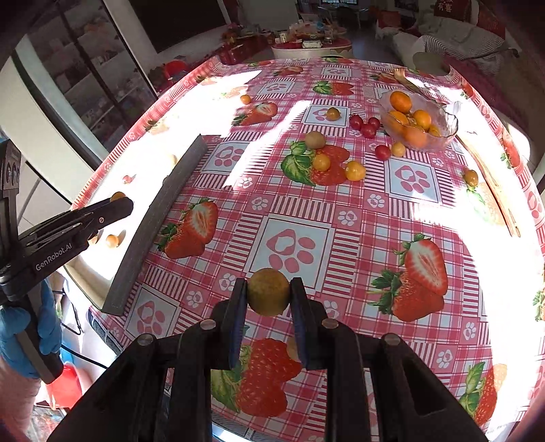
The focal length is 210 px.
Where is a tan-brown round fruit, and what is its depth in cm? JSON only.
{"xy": [267, 284], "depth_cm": 10.9}
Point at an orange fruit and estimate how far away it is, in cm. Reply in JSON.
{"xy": [400, 100], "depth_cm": 21.4}
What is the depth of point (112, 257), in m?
0.25
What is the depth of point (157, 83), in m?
1.58
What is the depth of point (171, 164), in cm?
31.6
